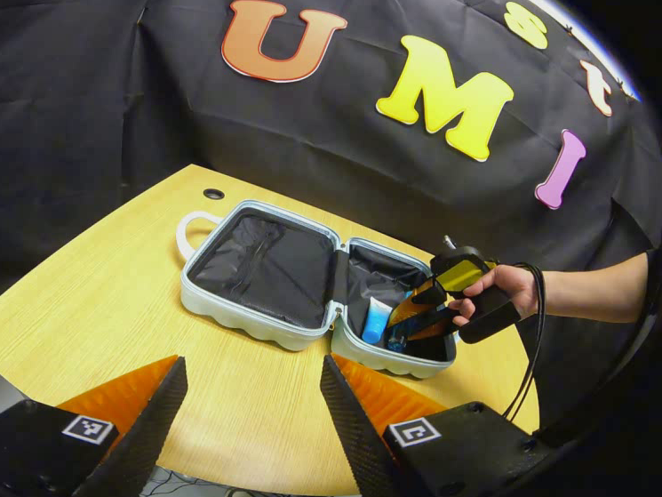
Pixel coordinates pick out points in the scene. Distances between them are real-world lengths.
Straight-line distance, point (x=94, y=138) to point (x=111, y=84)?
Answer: 185 millimetres.
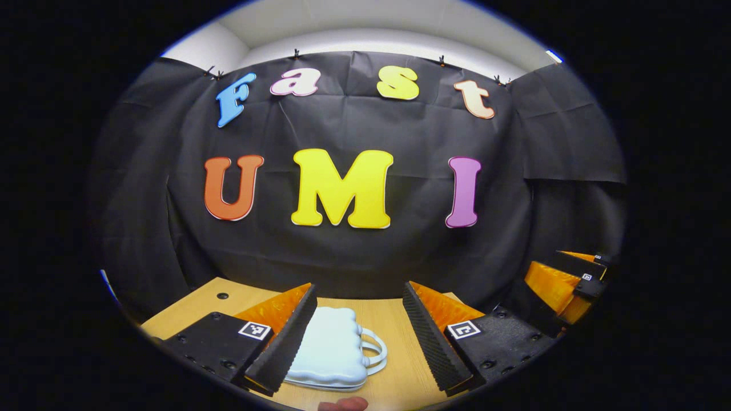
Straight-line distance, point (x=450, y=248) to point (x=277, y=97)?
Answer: 990 millimetres.
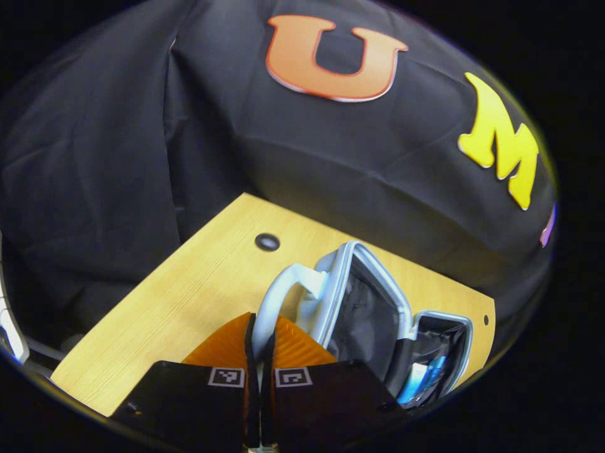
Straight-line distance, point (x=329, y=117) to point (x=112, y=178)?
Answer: 555 millimetres.
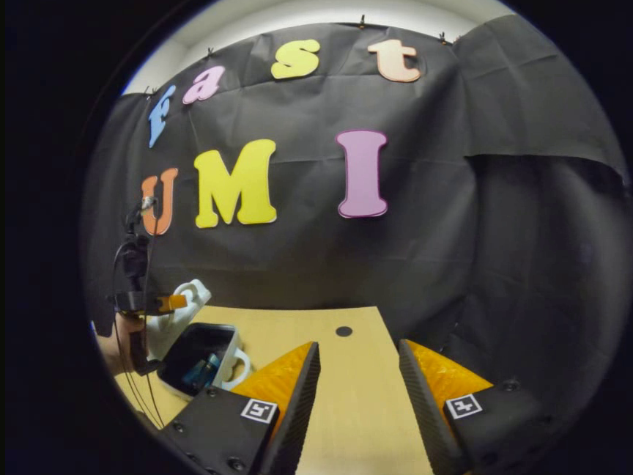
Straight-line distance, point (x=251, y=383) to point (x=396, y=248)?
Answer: 823 millimetres.
